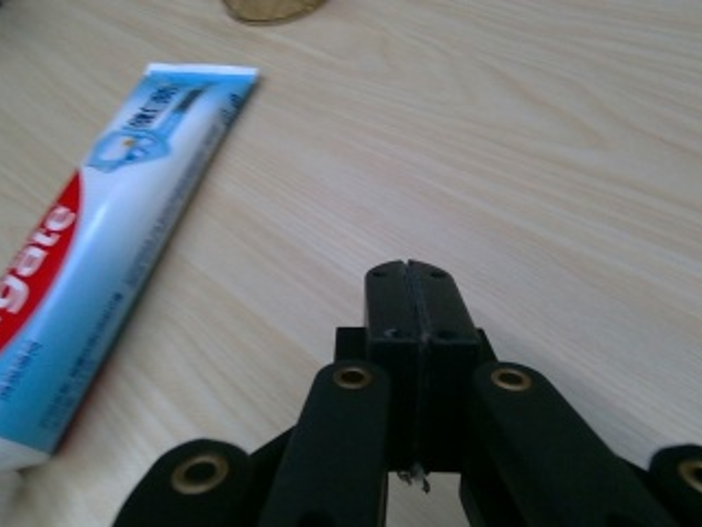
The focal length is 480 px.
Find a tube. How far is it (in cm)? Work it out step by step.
Position in the image: (80, 273)
Edge pixels: (16, 257), (119, 328)
Size in the image = sqrt((119 - 16)^2 + (328 - 257)^2) = 125 px
Physical size ≈ 4.0 cm
Distance = focal length * physical size / size in the image = 480 * 4.0 / 125 = 15.4 cm
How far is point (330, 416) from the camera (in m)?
0.062
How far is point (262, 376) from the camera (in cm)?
15.6
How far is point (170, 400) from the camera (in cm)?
15.7
